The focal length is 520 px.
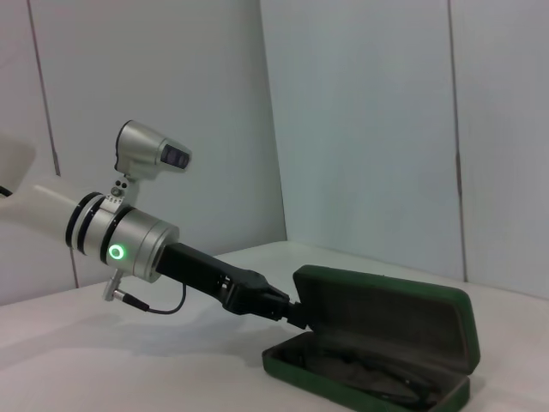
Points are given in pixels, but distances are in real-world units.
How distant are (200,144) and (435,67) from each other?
1.366 feet

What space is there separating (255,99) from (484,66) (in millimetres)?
459

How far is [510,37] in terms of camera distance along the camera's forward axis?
52.1 cm

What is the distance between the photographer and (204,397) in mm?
409

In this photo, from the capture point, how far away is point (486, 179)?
22.58 inches

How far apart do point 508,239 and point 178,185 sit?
510 mm

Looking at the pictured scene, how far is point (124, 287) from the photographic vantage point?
0.73 metres

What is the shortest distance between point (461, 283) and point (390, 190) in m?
0.15

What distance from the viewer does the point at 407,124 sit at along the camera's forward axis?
658 millimetres

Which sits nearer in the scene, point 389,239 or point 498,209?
point 498,209

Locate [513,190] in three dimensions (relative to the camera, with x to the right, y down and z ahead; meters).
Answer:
(0.244, -0.017, 0.549)

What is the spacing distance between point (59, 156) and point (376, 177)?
45.2 cm

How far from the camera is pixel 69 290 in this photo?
0.74 meters

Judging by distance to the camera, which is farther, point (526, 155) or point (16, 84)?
point (16, 84)

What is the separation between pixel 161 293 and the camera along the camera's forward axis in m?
0.69

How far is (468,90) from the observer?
1.877 feet

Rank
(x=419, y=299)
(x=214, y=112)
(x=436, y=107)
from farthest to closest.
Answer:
1. (x=214, y=112)
2. (x=436, y=107)
3. (x=419, y=299)

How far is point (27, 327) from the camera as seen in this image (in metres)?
0.61

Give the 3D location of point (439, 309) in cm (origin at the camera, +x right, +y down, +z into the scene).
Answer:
(11.0, 7.0, 36.1)

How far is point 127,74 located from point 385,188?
42.5cm

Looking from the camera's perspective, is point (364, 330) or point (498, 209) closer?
point (364, 330)

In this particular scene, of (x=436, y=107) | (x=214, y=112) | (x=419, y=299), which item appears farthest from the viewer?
(x=214, y=112)

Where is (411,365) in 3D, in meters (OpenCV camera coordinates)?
(0.098, 0.118, 0.391)
